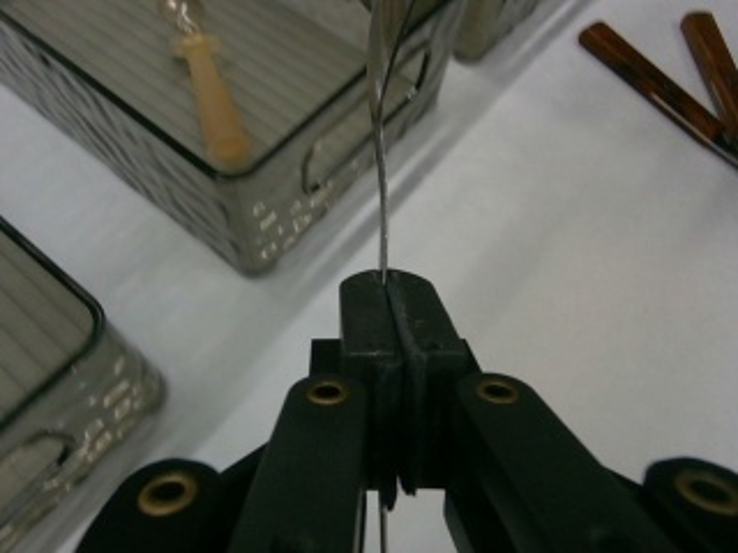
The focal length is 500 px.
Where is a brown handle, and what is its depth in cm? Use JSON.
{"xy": [600, 40], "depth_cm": 29.2}
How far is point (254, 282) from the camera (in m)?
0.226
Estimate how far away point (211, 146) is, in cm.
25.0
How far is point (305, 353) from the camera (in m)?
0.213
